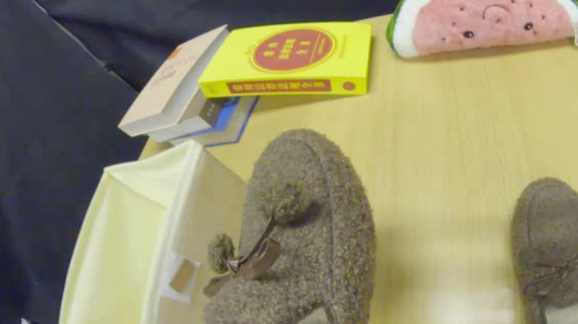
(1) how far away is the point at (x=140, y=49) from the camera in this shot
No need to be exact.
Solution: 90 cm
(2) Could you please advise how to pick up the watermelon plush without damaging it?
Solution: Grip its soft body gently
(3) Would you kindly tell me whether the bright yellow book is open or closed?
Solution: Closed
(4) What distance separates the light wooden table at (x=475, y=125) from the camera? No need to be exact.
Solution: 34 cm
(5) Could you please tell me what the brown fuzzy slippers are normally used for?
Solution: They are worn on the feet to keep them warm and comfortable.
(6) From where the camera sits, does the point at (x=471, y=14) lie nearer than the point at (x=339, y=100)?
Solution: yes
